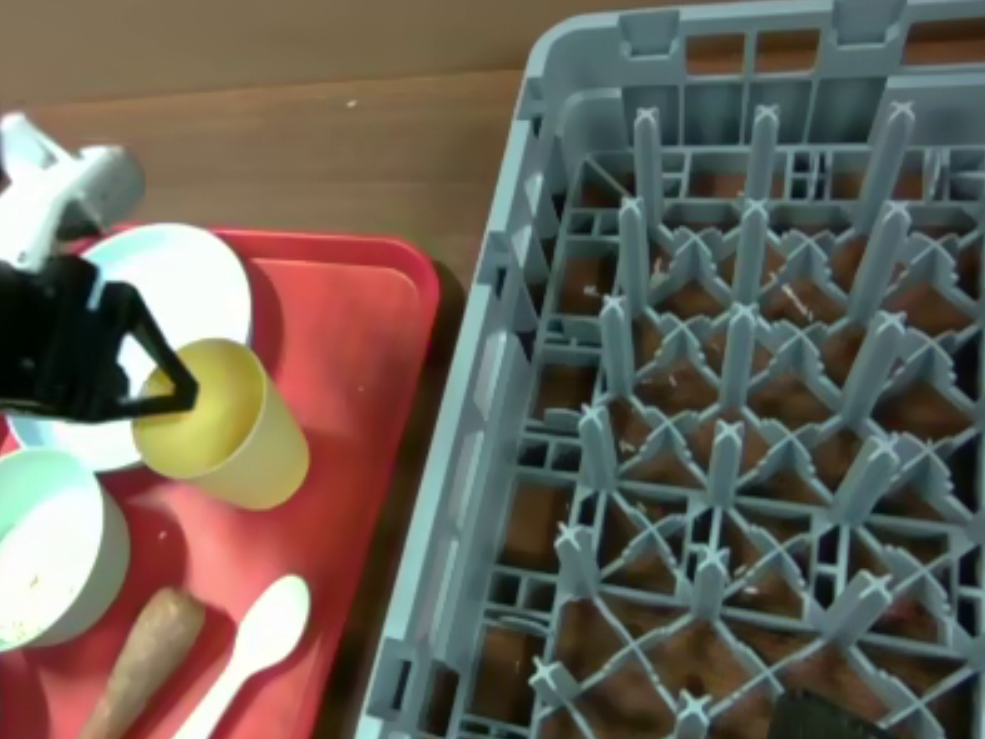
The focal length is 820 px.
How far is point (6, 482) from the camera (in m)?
0.49
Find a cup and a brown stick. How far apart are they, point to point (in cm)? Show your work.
Cup: pixel (226, 447), depth ~ 41.4 cm
Brown stick: pixel (166, 630), depth ~ 42.0 cm
Gap across the image ~ 10.0 cm
Depth gap = 42.0 - 41.4 = 0.6 cm
Distance = sqrt(gap across the image**2 + depth gap**2) = sqrt(10.0**2 + 0.6**2) = 10.0 cm
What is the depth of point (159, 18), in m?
0.59
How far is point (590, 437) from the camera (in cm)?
33.9
